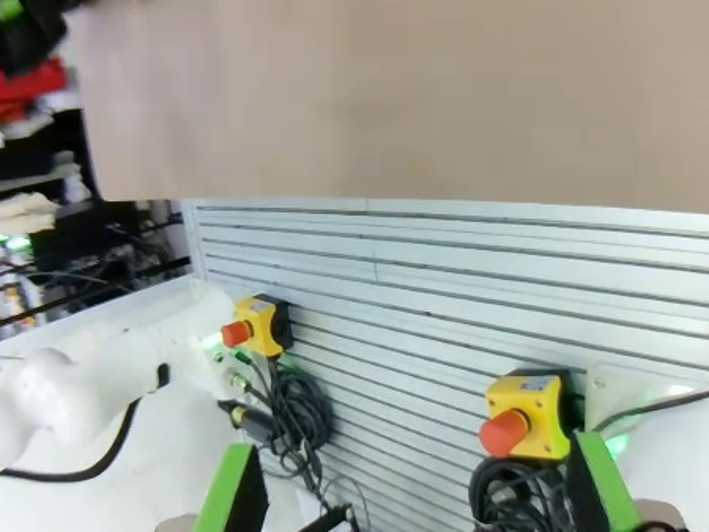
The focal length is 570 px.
> What is the distance between the camera and the point at (293, 57)? Round it.
That's 51 cm.
> What's the depth to the point at (484, 410)? Round it.
65 cm or so.
> If you measured from the camera, would the point at (481, 288) or the point at (360, 8) be closer?
It's the point at (360, 8).
> Can you tell me whether the point at (37, 216) or the point at (586, 424) is closer to the camera?
The point at (586, 424) is closest.
> Estimate depth: the point at (7, 133). Round it.
About 174 cm.
> Checking: how far is the point at (360, 8) from the point at (586, 424)? Round it.
Looks like 45 cm.
